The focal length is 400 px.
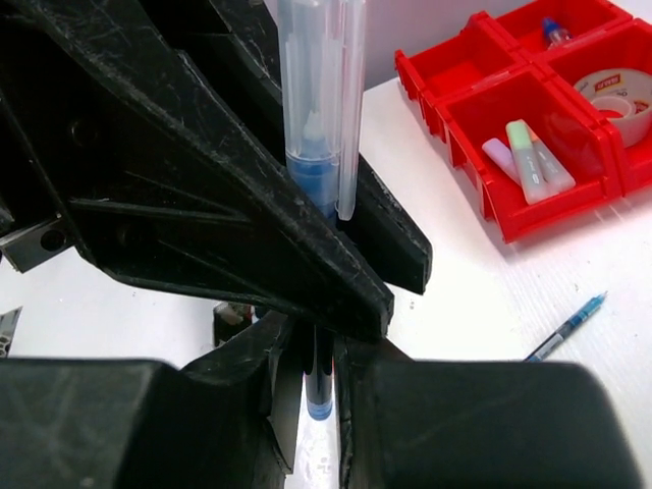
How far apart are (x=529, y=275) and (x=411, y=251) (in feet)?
1.199

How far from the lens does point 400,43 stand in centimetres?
65.3

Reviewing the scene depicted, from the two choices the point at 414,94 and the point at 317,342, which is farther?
the point at 414,94

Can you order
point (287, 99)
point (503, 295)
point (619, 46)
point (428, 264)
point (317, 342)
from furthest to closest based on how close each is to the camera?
point (619, 46), point (503, 295), point (317, 342), point (428, 264), point (287, 99)

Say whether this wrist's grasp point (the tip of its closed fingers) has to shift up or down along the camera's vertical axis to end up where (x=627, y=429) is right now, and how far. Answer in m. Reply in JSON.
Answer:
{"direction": "down", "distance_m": 0.130}

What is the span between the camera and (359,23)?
6.4cm

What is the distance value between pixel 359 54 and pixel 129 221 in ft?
0.249

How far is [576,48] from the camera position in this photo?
445 millimetres

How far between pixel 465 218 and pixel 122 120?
16.96 inches

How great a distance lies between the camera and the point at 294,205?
0.079 meters

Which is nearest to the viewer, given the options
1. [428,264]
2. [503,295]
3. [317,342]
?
[428,264]

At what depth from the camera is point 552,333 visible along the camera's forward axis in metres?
0.370

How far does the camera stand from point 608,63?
460 mm

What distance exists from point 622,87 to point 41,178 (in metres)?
0.567

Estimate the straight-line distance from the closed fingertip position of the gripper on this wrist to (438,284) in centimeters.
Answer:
31.1

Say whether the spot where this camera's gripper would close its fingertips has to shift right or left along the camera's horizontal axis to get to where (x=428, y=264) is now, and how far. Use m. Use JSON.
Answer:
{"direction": "right", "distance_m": 0.028}

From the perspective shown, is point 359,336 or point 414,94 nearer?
point 359,336

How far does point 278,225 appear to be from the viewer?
3.07 inches

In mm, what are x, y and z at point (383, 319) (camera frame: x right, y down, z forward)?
(10, 16, 83)

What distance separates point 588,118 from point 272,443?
43.8 centimetres

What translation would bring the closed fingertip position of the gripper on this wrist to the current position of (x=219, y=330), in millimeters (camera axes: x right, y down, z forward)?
(-138, 92, 350)

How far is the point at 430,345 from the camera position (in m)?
0.402

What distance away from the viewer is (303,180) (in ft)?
0.273

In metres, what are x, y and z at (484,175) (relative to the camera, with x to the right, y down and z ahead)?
(0.149, -0.066, 0.398)

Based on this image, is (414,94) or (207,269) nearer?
(207,269)

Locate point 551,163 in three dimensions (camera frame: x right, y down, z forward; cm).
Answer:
(24.5, -8.8, 44.8)

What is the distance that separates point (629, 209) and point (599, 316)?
0.414 ft
